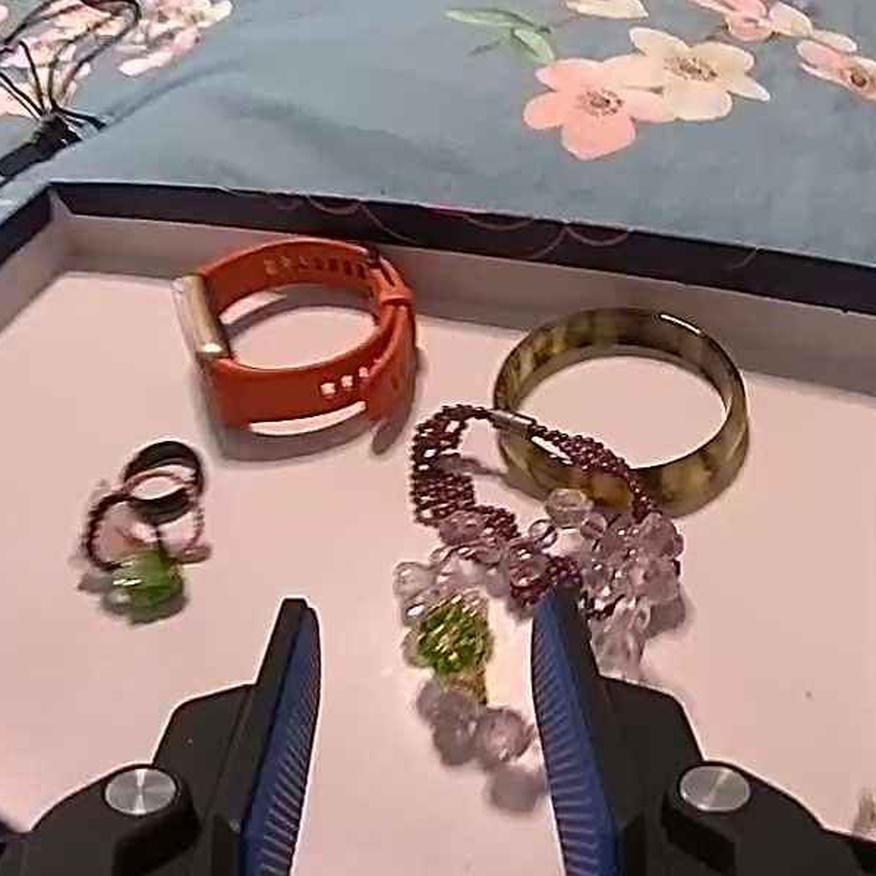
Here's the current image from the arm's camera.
Q: Hey, how wide's the orange watch? Use m. Answer in a sentence.
A: I'd put it at 0.059 metres.
Q: How much distance separates the camera from the tray? Use m. Answer in a sentence.
A: That's 0.162 metres.
Q: How far is it from the green stone at column 142, row 589 over to the orange watch at column 371, row 377? Use m. Tell me briefly.
A: Close to 0.075 metres.
